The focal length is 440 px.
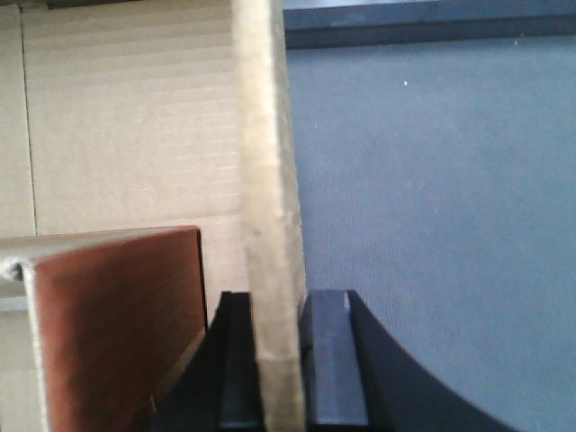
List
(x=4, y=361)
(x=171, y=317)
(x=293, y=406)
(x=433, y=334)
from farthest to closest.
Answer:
(x=433, y=334) > (x=4, y=361) > (x=171, y=317) > (x=293, y=406)

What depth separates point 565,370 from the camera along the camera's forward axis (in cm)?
46.4

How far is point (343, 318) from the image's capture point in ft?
0.310

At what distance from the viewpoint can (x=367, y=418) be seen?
7.1 centimetres

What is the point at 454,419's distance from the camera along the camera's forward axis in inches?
2.50

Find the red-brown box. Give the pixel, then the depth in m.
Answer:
[118,325], 0.128 m

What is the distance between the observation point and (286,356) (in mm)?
73

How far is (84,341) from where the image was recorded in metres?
0.114

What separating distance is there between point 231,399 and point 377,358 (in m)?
0.027

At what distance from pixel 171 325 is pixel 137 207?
0.115 metres

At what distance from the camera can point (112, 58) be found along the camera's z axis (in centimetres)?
27.5

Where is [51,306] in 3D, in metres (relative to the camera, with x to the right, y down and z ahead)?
(-0.054, 0.024, 0.102)

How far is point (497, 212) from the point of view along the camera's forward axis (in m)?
0.532

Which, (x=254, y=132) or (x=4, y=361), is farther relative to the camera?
(x=4, y=361)

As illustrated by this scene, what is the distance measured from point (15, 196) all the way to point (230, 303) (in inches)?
9.02

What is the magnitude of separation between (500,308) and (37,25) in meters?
0.494

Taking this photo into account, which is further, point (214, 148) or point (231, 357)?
point (214, 148)

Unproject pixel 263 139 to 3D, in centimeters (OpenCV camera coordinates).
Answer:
(-0.4, -1.0, 7.5)
